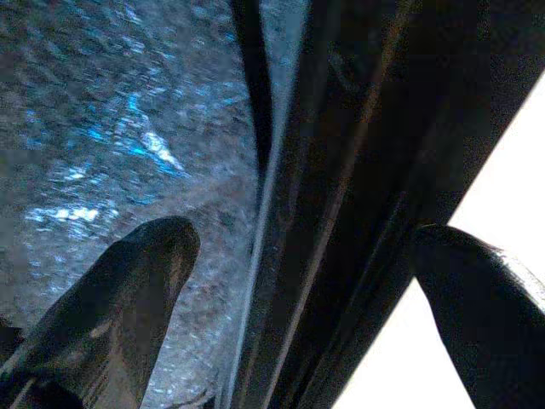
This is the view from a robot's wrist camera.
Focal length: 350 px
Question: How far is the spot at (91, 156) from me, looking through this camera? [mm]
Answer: 127 mm

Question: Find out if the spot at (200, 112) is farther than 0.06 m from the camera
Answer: yes

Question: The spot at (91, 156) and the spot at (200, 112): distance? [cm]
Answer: 4.4 cm

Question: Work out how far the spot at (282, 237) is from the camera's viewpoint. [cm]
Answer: 12.1 cm

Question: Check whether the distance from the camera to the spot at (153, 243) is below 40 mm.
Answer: no

